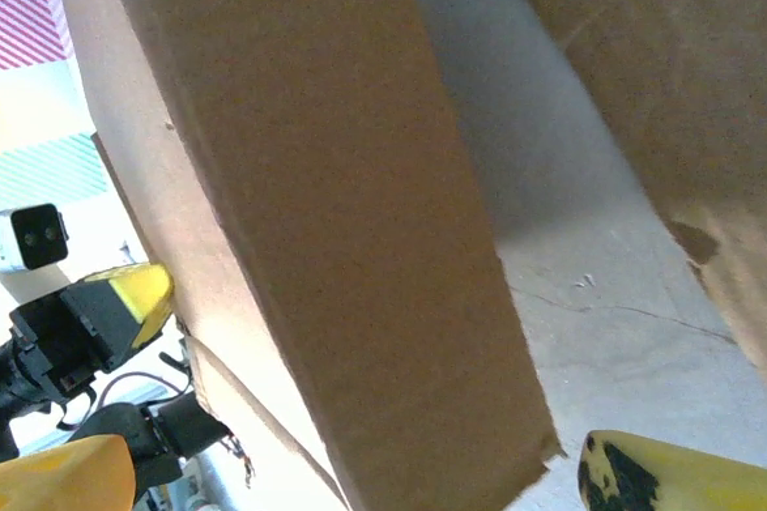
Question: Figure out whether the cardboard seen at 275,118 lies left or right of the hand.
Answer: Left

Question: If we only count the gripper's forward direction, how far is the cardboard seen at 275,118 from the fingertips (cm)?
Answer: Around 1.8cm

